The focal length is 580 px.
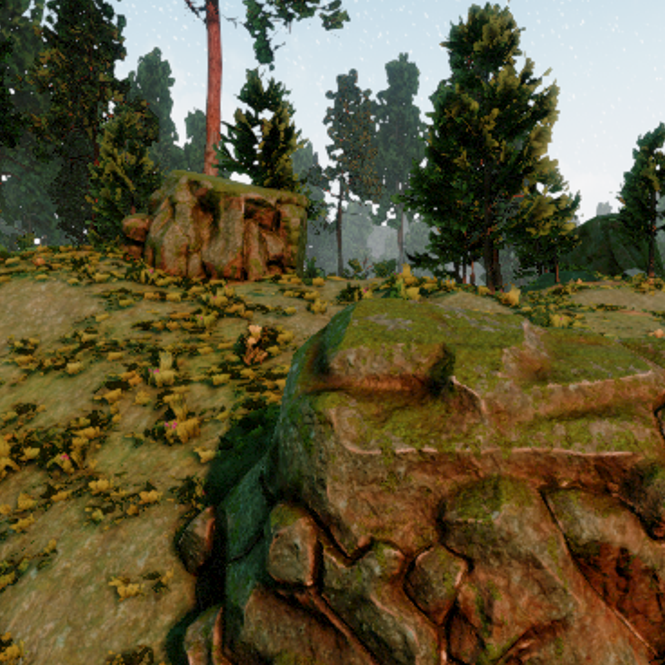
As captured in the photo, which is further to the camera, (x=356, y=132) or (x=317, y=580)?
(x=356, y=132)

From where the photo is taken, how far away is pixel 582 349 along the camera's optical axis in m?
5.38

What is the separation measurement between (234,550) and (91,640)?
204 cm

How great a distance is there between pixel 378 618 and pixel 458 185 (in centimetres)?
3018

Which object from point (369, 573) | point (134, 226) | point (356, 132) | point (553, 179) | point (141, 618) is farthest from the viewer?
point (356, 132)

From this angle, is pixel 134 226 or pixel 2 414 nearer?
pixel 2 414

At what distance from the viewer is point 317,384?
4.90m

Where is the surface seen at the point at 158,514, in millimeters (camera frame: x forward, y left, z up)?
(7077, 2177, -2295)

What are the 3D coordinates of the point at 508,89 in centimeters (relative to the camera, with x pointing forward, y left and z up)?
(2051, -599, 808)

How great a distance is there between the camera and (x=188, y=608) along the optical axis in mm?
6061

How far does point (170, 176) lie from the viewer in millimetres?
15336

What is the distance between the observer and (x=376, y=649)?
13.4 ft

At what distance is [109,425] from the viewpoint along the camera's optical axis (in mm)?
8632

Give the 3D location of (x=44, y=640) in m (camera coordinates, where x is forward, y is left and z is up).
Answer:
(5.96, 3.10, -3.33)

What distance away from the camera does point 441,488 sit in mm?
4259

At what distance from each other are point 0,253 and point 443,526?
14.2 meters

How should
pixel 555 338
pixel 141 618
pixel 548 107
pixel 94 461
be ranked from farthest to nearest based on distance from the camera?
pixel 548 107 → pixel 94 461 → pixel 141 618 → pixel 555 338

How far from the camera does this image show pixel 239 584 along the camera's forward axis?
493cm

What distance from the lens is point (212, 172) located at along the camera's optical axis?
163ft

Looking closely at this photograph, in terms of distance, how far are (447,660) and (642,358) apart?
10.8ft

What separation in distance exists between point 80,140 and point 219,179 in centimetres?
4529

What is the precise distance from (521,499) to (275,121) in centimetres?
1401

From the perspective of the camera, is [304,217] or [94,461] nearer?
[94,461]
